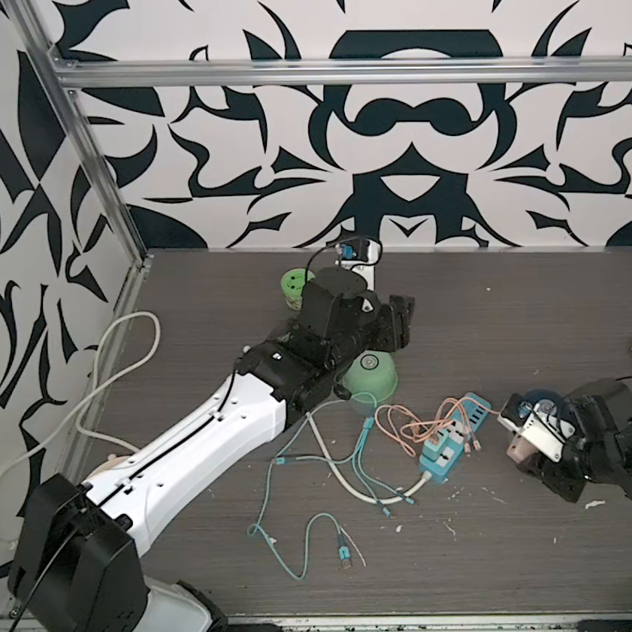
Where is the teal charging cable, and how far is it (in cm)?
(340, 429), 94.7 cm
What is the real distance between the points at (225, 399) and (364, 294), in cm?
17.9
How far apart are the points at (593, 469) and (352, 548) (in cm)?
37.9
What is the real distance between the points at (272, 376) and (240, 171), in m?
0.67
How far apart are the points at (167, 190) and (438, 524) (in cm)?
81.6
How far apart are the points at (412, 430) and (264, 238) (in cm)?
56.5
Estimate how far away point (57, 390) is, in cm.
94.8
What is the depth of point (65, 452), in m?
0.98
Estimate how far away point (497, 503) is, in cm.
88.4
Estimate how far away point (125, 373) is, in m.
1.02
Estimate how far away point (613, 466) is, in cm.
60.8
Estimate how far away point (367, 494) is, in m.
0.88
